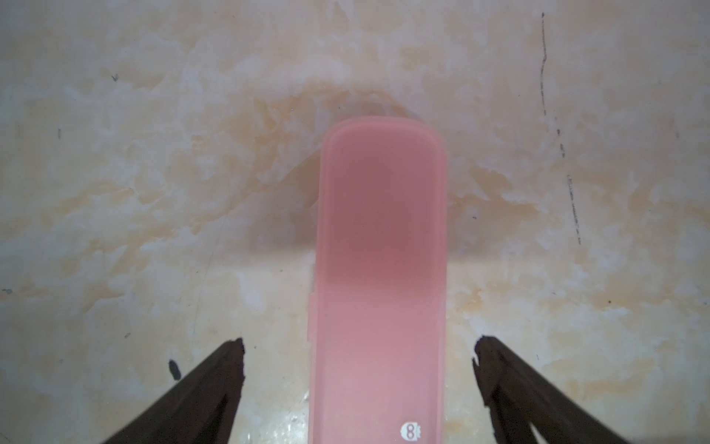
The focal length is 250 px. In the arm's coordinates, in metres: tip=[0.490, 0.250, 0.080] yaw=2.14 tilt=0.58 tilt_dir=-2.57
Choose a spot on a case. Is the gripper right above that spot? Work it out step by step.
Case: at (380, 249)
Spot straight below the gripper: (365, 323)
Gap right in the picture ≈ 0.009 m
Gap up in the picture ≈ 0.040 m
Picture right, in the arm's axes = (cos(yaw), sin(yaw)) = (cos(2.14), sin(2.14)) = (-0.539, 0.842)
Picture up, in the arm's axes = (-sin(yaw), cos(yaw)) = (-0.842, -0.539)
Move = gap right · picture right + gap up · picture up = 0.009 · (-0.539, 0.842) + 0.040 · (-0.842, -0.539) = (-0.039, -0.014) m
New position = tip + move = (0.490, 0.250) + (-0.039, -0.014) = (0.451, 0.236) m
Length of the move = √((-0.039)² + (-0.014)²) = 0.041 m
Lined up (within 0.02 m)? 0.041 ≥ 0.02, so no
